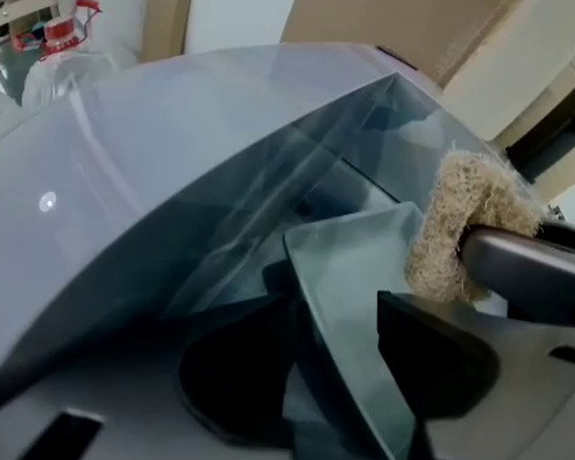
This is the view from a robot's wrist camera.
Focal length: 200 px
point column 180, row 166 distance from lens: 4.1 cm.
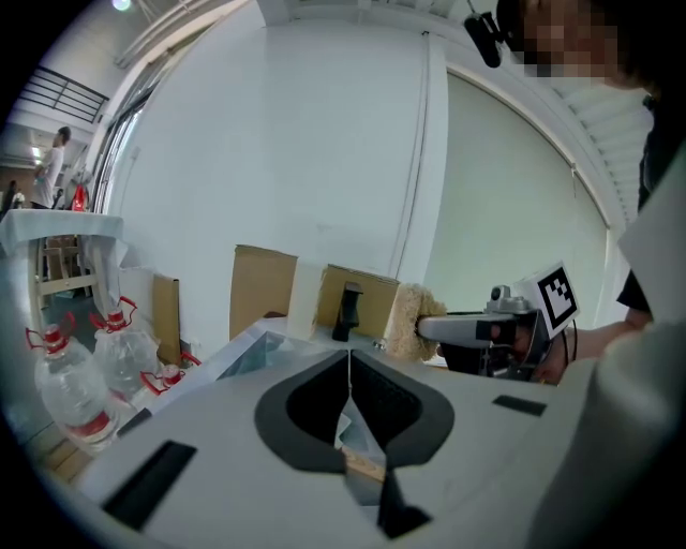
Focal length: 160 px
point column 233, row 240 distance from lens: 55.6 cm.
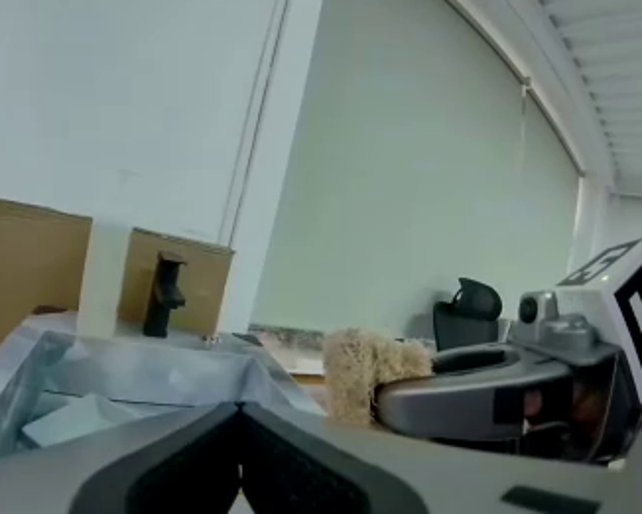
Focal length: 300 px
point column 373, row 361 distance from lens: 15.5 cm.
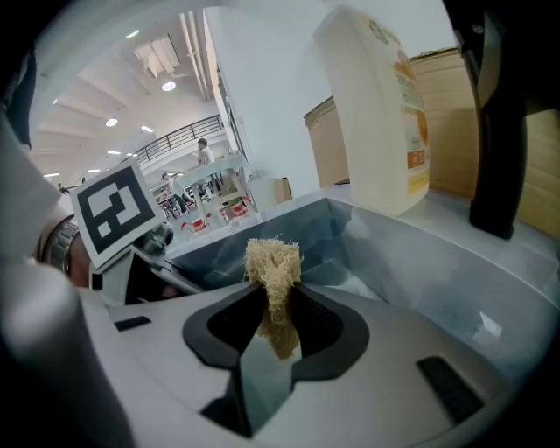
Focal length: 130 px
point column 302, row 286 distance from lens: 9.5 cm.
